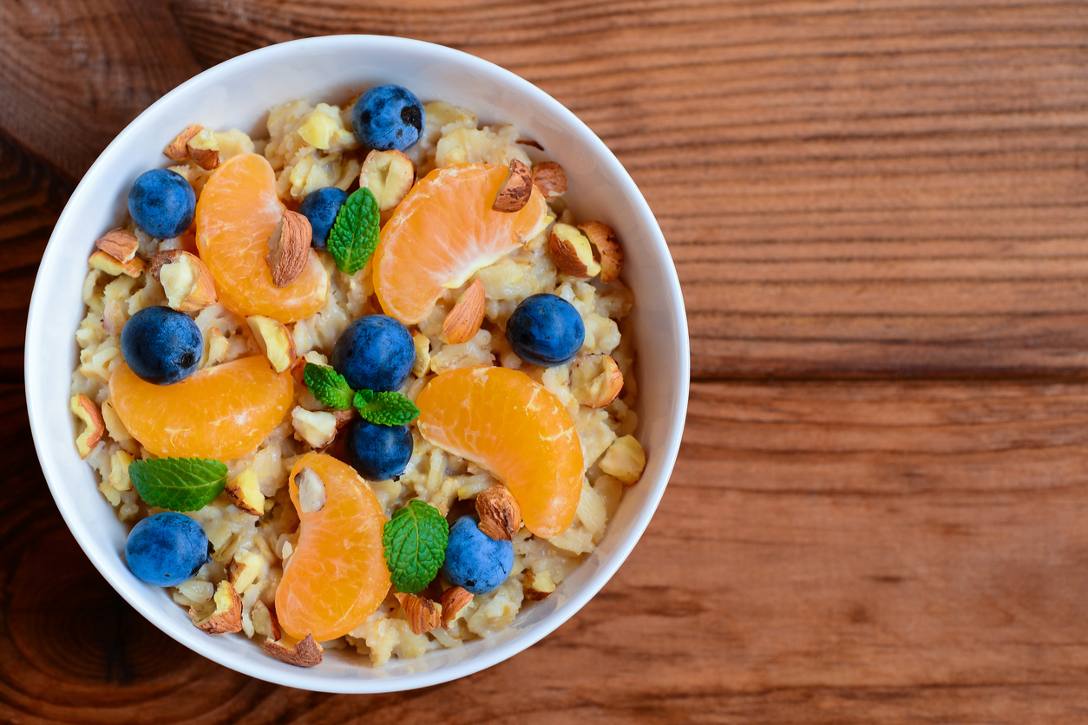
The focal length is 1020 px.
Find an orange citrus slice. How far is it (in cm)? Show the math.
Position in the image: (204, 408)
Edges: (119, 414), (291, 401)
Apparent size = √((291 - 119)² + (414 - 401)²) = 172 px
Physical size ≈ 3.8 cm
Depth = focal length · physical size / apparent size = 1020 · 3.8 / 172 = 22.5 cm
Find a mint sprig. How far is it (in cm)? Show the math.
Position in the image: (359, 399)
Edges: (303, 376), (415, 419)
Apparent size = √((415 - 303)² + (419 - 376)²) = 120 px
Physical size ≈ 2.7 cm
Depth = focal length · physical size / apparent size = 1020 · 2.7 / 120 = 22.9 cm
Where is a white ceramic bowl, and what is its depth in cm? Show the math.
Position in the image: (244, 112)
Edges: (26, 346), (679, 297)
Apparent size = √((679 - 26)² + (346 - 297)²) = 655 px
Physical size ≈ 15.1 cm
Depth = focal length · physical size / apparent size = 1020 · 15.1 / 655 = 23.5 cm
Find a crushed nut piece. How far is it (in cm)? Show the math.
Position in the image: (288, 248)
Edges: (279, 286), (296, 212)
Apparent size = √((296 - 279)² + (286 - 212)²) = 76 px
Physical size ≈ 1.7 cm
Depth = focal length · physical size / apparent size = 1020 · 1.7 / 76 = 22.8 cm
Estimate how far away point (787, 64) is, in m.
0.291
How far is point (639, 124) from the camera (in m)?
0.287
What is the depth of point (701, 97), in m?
0.289
